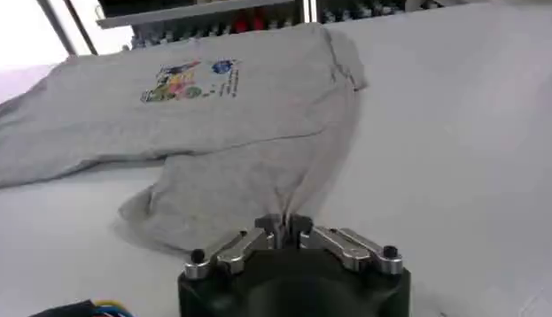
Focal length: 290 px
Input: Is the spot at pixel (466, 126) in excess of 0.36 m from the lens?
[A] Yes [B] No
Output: B
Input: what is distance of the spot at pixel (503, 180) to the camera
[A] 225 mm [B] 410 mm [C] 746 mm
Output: A
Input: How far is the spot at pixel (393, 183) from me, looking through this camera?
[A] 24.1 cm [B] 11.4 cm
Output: A
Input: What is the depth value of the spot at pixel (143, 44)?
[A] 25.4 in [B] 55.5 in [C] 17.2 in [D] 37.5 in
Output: B
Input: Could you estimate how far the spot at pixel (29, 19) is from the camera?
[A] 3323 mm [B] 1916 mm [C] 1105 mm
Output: B
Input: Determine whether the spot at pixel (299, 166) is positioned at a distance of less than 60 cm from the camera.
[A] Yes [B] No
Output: A
